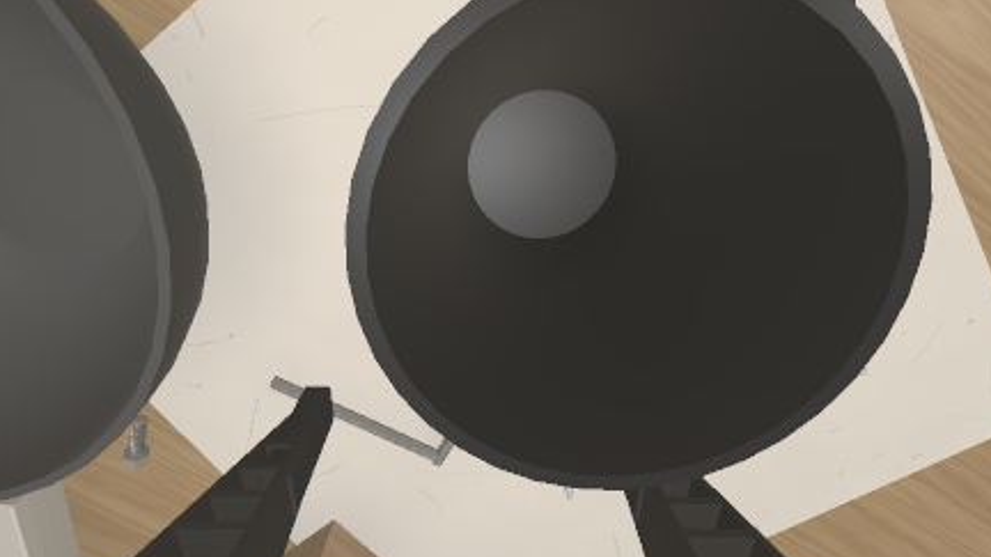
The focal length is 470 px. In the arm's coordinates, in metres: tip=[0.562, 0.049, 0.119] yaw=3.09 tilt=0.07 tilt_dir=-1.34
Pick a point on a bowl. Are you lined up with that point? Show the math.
Bowl: at (17, 209)
Spot straight below the gripper: (469, 349)
Error right in the image: about -0.168 m
Error up in the image: about 0.056 m
Image right, in the arm's axes = (cos(yaw), sin(yaw)) = (cos(3.09), sin(3.09)) = (-0.999, 0.052)
Image up, in the arm's axes = (-sin(yaw), cos(yaw)) = (-0.052, -0.999)
Move = error right * image right + error up * image up = -0.168 * (-0.999, 0.052) + 0.056 * (-0.052, -0.999) = (0.165, -0.065) m
Target = tip + move = (0.562, 0.049) + (0.165, -0.065) = (0.727, -0.016) m
Length of the move = sqrt(0.165^2 + (-0.065)^2) = 0.177 m
Lined up (within 0.02 m)? 0.177 >= 0.02, so no
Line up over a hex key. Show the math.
Hex key: at (372, 427)
Spot straight below the gripper: (469, 349)
Error right in the image: about -0.040 m
Error up in the image: about -0.035 m
Image right, in the arm's axes = (cos(yaw), sin(yaw)) = (cos(3.09), sin(3.09)) = (-0.999, 0.052)
Image up, in the arm's axes = (-sin(yaw), cos(yaw)) = (-0.052, -0.999)
Move = error right * image right + error up * image up = -0.040 * (-0.999, 0.052) + (-0.035) * (-0.052, -0.999) = (0.042, 0.033) m
Target = tip + move = (0.562, 0.049) + (0.042, 0.033) = (0.604, 0.082) m
Length of the move = sqrt(0.042^2 + 0.033^2) = 0.053 m
Lined up to begin with (within 0.02 m)? 0.053 >= 0.02, so no
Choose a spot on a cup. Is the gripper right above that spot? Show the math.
Cup: at (638, 212)
Spot straight below the gripper: (469, 349)
Error right in the image: about 0.052 m
Error up in the image: about 0.066 m
Image right, in the arm's axes = (cos(yaw), sin(yaw)) = (cos(3.09), sin(3.09)) = (-0.999, 0.052)
Image up, in the arm's axes = (-sin(yaw), cos(yaw)) = (-0.052, -0.999)
Move = error right * image right + error up * image up = 0.052 * (-0.999, 0.052) + 0.066 * (-0.052, -0.999) = (-0.055, -0.063) m
Target = tip + move = (0.562, 0.049) + (-0.055, -0.063) = (0.507, -0.014) m
Length of the move = sqrt((-0.055)^2 + (-0.063)^2) = 0.084 m
Lined up (within 0.02 m)? 0.084 >= 0.02, so no
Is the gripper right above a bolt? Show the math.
Bolt: at (138, 445)
Spot straight below the gripper: (469, 349)
Error right in the image: about -0.143 m
Error up in the image: about -0.047 m
Image right, in the arm's axes = (cos(yaw), sin(yaw)) = (cos(3.09), sin(3.09)) = (-0.999, 0.052)
Image up, in the arm's axes = (-sin(yaw), cos(yaw)) = (-0.052, -0.999)
Move = error right * image right + error up * image up = -0.143 * (-0.999, 0.052) + (-0.047) * (-0.052, -0.999) = (0.145, 0.040) m
Target = tip + move = (0.562, 0.049) + (0.145, 0.040) = (0.707, 0.089) m
Length of the move = sqrt(0.145^2 + 0.040^2) = 0.150 m
Lined up (within 0.02 m)? 0.150 >= 0.02, so no
